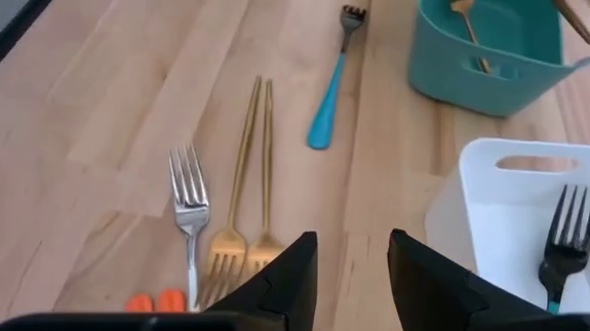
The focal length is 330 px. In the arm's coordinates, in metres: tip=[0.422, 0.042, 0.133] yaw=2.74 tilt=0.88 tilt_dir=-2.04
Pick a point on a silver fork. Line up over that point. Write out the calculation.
Silver fork: pixel (189, 195)
Going straight down, the gripper lands at: (324, 311)
Offset right in the image ≈ -0.106 m
Offset up in the image ≈ 0.084 m
Image right, in the arm's axes = (cos(yaw), sin(yaw)) = (cos(2.74), sin(2.74)) = (-0.920, 0.391)
Image up, in the arm's axes = (-sin(yaw), cos(yaw)) = (-0.391, -0.920)
Move = offset right · image right + offset up · image up = -0.106 · (-0.920, 0.391) + 0.084 · (-0.391, -0.920) = (0.065, -0.119) m
New position = tip + move = (0.422, 0.042) + (0.065, -0.119) = (0.487, -0.077) m
Distance to move = √(0.065² + (-0.119)²) = 0.136 m
Lined up before moving (within 0.02 m)? 0.136 ≥ 0.02, so no
